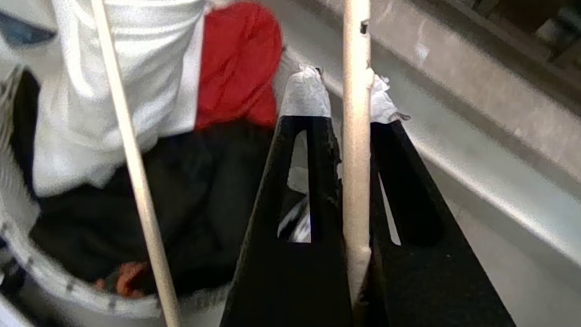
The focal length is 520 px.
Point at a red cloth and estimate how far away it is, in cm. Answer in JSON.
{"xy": [236, 61], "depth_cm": 57.0}
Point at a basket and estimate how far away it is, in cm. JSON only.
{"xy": [17, 198], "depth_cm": 54.4}
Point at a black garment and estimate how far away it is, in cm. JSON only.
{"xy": [201, 197], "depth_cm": 54.9}
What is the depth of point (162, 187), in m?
0.54
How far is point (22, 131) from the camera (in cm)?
57.4
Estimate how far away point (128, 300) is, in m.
0.48
